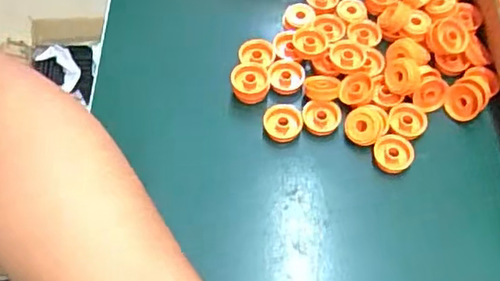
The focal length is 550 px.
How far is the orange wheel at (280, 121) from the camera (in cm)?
37.3
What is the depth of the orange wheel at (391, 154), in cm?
36.5
